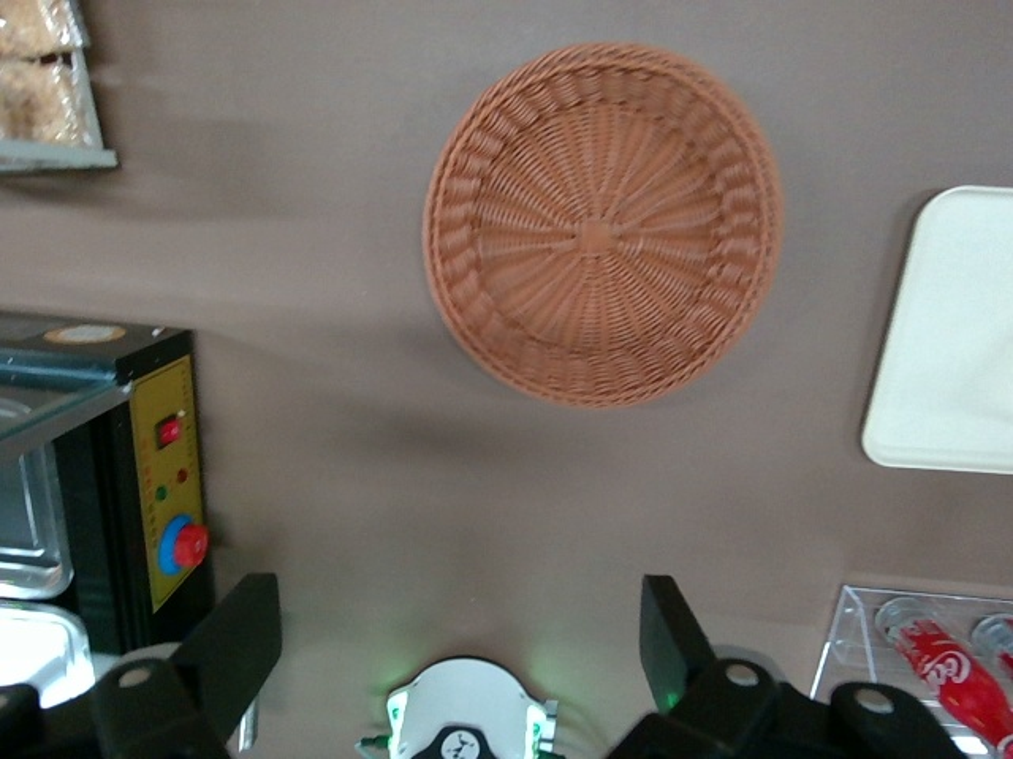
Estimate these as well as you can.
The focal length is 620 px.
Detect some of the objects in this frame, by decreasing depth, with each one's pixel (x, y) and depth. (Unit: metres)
1. clear plastic bin: [853, 650], 0.679 m
2. white rectangular tray: [942, 399], 0.590 m
3. clear plastic container: [35, 563], 0.588 m
4. clear plastic container: [51, 644], 0.582 m
5. red soda bottle: [959, 683], 0.554 m
6. round wicker basket: [603, 222], 0.537 m
7. black and yellow machine: [103, 513], 0.523 m
8. packaged bread: [38, 101], 0.510 m

